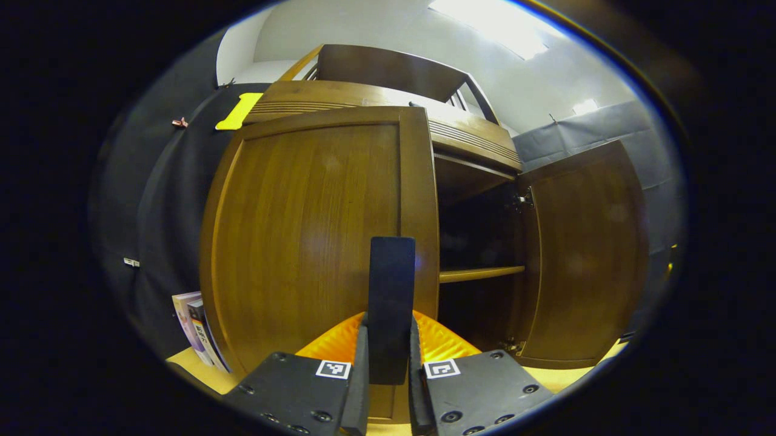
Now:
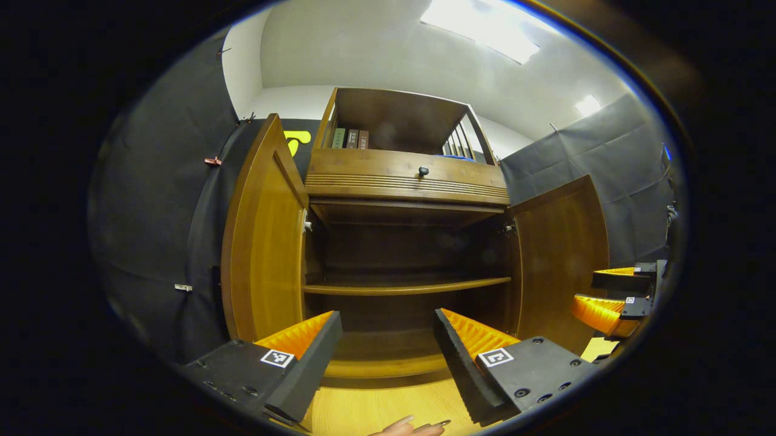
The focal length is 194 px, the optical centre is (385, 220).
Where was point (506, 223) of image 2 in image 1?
[517, 193]
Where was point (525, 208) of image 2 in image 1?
[544, 174]
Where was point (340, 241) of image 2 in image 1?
hidden
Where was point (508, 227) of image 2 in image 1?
[521, 199]
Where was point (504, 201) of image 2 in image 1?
[515, 165]
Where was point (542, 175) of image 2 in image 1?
[538, 165]
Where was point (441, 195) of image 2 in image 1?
[441, 139]
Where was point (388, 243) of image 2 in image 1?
hidden
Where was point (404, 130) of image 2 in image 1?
hidden
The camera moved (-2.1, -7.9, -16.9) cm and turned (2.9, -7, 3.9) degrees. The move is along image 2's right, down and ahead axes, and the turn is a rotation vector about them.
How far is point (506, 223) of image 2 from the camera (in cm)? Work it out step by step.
Same point in image 1: (517, 193)
Lens distortion: too large to triangulate
Depth ≈ 49.1 cm
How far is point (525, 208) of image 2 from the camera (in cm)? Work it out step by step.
Same point in image 1: (544, 174)
Lens distortion: too large to triangulate
Depth ≈ 42.0 cm
